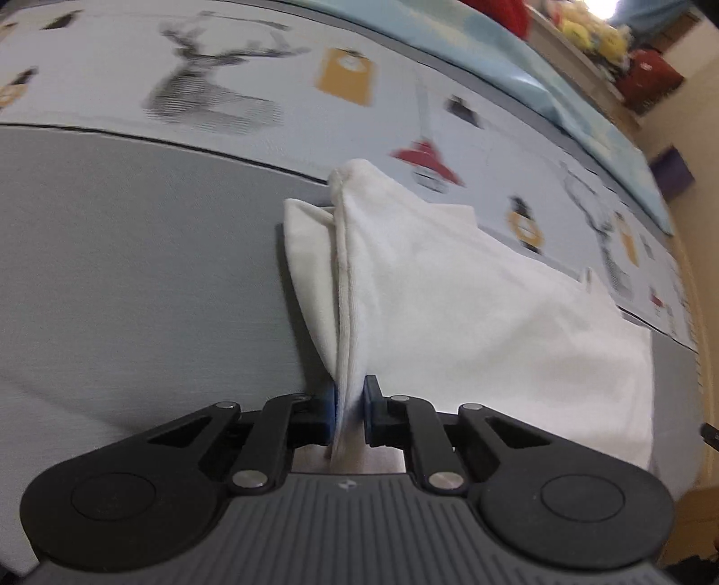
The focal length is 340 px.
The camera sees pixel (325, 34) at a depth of 35.6 cm.
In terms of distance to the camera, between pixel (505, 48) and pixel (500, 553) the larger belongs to pixel (505, 48).
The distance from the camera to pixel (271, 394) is 19.3 cm.
